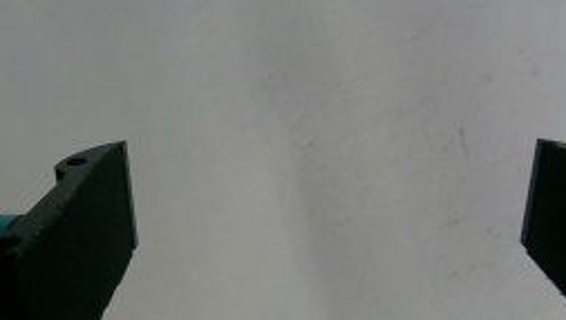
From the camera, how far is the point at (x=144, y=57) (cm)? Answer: 21.7cm
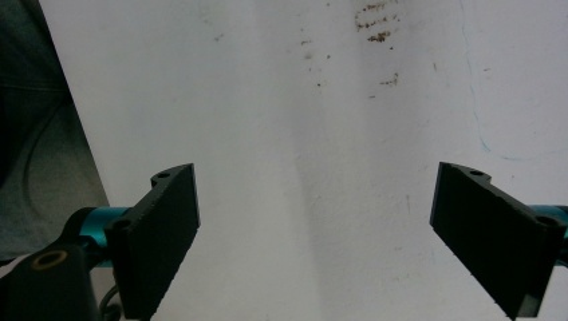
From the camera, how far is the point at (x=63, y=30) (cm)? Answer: 21.4cm
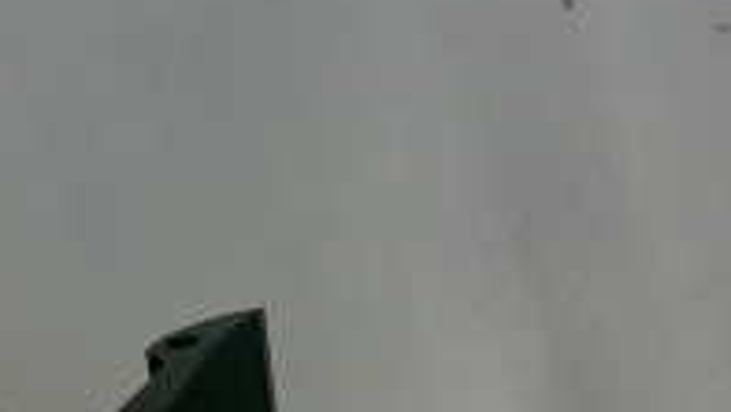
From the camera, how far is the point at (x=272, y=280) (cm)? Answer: 22.9cm
